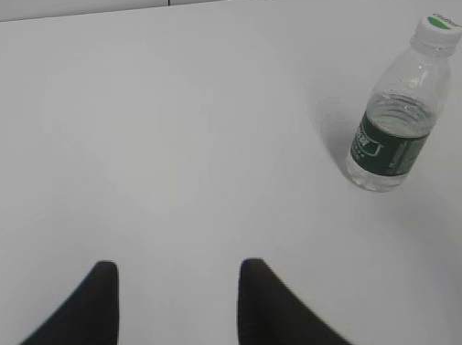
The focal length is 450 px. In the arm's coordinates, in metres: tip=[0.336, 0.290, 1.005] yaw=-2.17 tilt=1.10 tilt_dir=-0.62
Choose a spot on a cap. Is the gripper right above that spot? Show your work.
Cap: at (436, 31)
Spot straight below the gripper: below the picture
Gap right in the picture: about 0.192 m
Gap up in the picture: about 0.239 m
Picture right, in the arm's axes = (cos(yaw), sin(yaw)) = (cos(-2.17), sin(-2.17)) = (-0.564, -0.826)
Picture up, in the arm's axes = (-sin(yaw), cos(yaw)) = (0.826, -0.564)
Move = gap right * picture right + gap up * picture up = 0.192 * (-0.564, -0.826) + 0.239 * (0.826, -0.564) = (0.089, -0.293) m
New position = tip + move = (0.336, 0.290) + (0.089, -0.293) = (0.425, -0.003) m
Length of the move = sqrt(0.089^2 + (-0.293)^2) = 0.306 m
Lined up (within 0.02 m)? 0.306 >= 0.02, so no
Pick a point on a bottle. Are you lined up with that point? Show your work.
Bottle: at (408, 97)
Spot straight below the gripper: below the picture
Gap right in the picture: about 0.177 m
Gap up in the picture: about 0.211 m
Picture right, in the arm's axes = (cos(yaw), sin(yaw)) = (cos(-2.17), sin(-2.17)) = (-0.564, -0.826)
Picture up, in the arm's axes = (-sin(yaw), cos(yaw)) = (0.826, -0.564)
Move = gap right * picture right + gap up * picture up = 0.177 * (-0.564, -0.826) + 0.211 * (0.826, -0.564) = (0.074, -0.265) m
New position = tip + move = (0.336, 0.290) + (0.074, -0.265) = (0.410, 0.025) m
Length of the move = sqrt(0.074^2 + (-0.265)^2) = 0.275 m
Lined up (within 0.02 m)? 0.275 >= 0.02, so no
